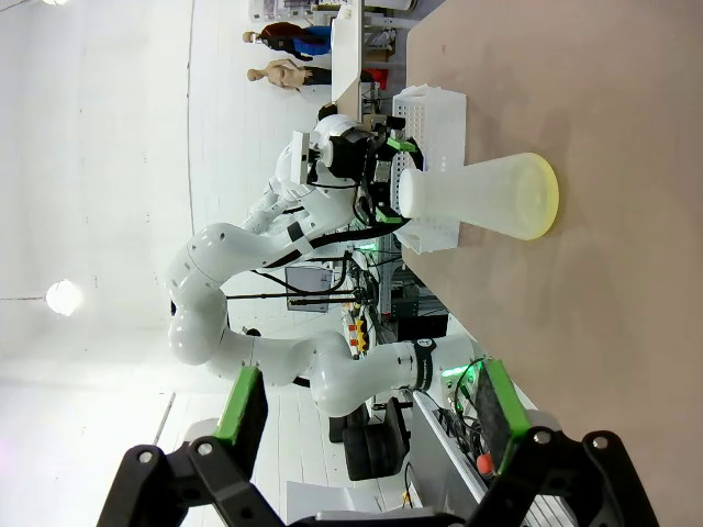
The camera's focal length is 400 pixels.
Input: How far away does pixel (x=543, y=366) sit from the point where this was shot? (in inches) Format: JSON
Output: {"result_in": 17.3}
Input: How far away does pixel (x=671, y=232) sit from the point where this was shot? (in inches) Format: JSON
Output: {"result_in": 9.8}
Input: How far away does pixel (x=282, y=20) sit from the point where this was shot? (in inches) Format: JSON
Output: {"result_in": 155.4}
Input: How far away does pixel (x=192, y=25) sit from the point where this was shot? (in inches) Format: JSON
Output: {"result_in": 145.9}
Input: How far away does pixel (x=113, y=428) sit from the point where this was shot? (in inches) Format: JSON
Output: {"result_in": 120.7}
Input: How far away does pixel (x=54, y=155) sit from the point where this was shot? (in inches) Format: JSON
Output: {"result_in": 144.1}
